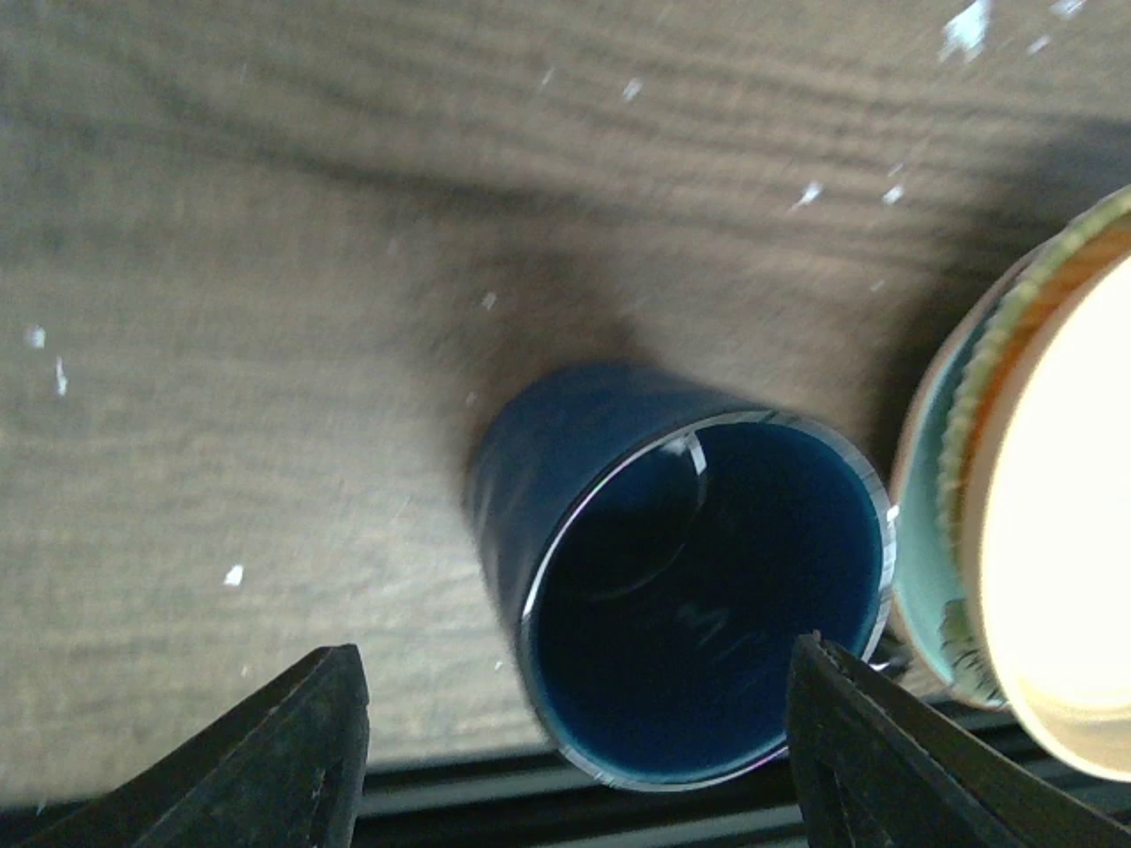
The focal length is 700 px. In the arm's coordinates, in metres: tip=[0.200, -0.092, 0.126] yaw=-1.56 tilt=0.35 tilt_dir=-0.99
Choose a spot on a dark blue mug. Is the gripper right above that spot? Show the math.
Dark blue mug: pixel (674, 525)
Where the gripper would land: (508, 550)
Error right in the image ≈ 0.067 m
Error up in the image ≈ -0.029 m (as if seen from straight overhead; perspective puts the point's pixel above the landing spot)
Image right, in the arm's axes = (cos(yaw), sin(yaw)) = (cos(-1.56), sin(-1.56)) = (0.011, -1.000)
Image up, in the arm's axes = (-sin(yaw), cos(yaw)) = (1.000, 0.011)
Move = error right × image right + error up × image up = 0.067 × (0.011, -1.000) + (-0.029) × (1.000, 0.011) = (-0.028, -0.067) m
New position = tip + move = (0.200, -0.092) + (-0.028, -0.067) = (0.172, -0.159) m
Distance to move = √((-0.028)² + (-0.067)²) = 0.073 m
Lined up (within 0.02 m)? 0.073 ≥ 0.02, so no
